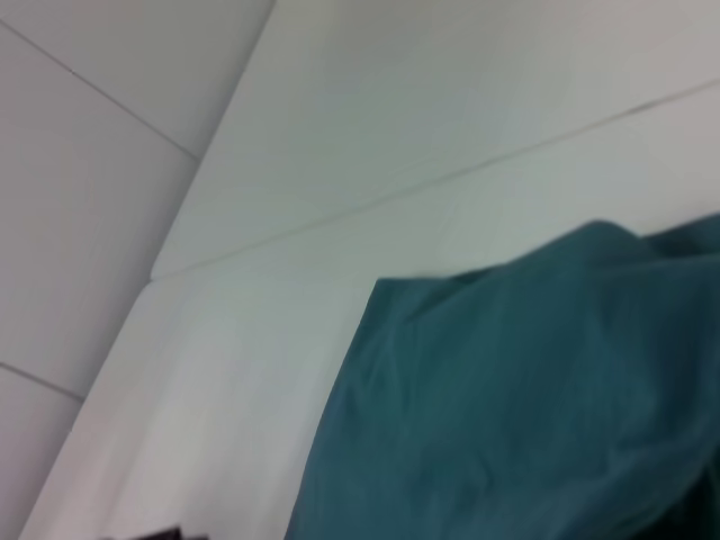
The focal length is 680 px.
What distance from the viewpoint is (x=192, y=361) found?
0.683 m

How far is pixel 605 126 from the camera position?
0.416 meters

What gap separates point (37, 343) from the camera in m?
0.880

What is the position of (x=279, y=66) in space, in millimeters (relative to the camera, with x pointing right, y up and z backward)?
(-122, 291, -963)

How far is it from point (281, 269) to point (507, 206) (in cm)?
26.4

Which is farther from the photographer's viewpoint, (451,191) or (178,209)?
(178,209)

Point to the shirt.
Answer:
(529,406)

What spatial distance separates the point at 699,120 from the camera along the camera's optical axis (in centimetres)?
36.5

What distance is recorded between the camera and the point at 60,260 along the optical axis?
907 millimetres

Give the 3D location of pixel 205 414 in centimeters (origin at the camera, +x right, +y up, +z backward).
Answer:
(-14.3, -12.5, -60.6)

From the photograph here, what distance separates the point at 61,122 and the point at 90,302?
0.799ft

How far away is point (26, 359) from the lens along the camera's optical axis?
2.853ft

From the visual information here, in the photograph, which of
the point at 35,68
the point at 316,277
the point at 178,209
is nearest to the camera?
the point at 316,277

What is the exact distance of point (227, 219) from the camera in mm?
812

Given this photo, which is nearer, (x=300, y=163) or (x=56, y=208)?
(x=300, y=163)

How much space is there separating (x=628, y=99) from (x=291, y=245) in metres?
0.337

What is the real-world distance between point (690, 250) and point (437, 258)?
0.182 m

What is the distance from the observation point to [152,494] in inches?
23.81
